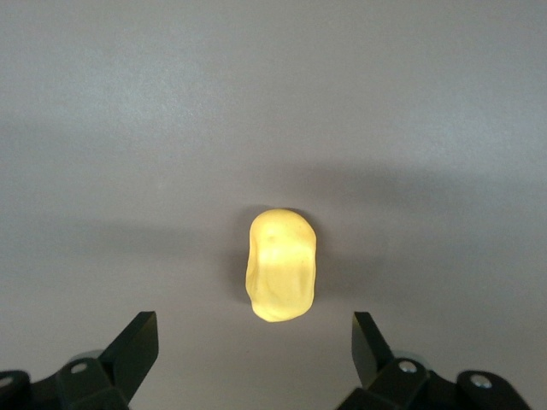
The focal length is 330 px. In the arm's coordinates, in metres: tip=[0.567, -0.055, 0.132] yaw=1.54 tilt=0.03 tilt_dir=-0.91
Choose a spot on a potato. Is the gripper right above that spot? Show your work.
Potato: at (281, 265)
Going straight down, the gripper lands at: (264, 282)
Error right in the image ≈ 0.013 m
Error up in the image ≈ 0.014 m
Image right, in the arm's axes = (cos(yaw), sin(yaw)) = (cos(1.54), sin(1.54)) = (0.031, 1.000)
Image up, in the arm's axes = (-sin(yaw), cos(yaw)) = (-1.000, 0.031)
Move = error right × image right + error up × image up = 0.013 × (0.031, 1.000) + 0.014 × (-1.000, 0.031) = (-0.014, 0.013) m
New position = tip + move = (0.567, -0.055) + (-0.014, 0.013) = (0.553, -0.042) m
Distance to move = √((-0.014)² + 0.013²) = 0.019 m
Lined up (within 0.02 m)? 0.019 < 0.02, so yes
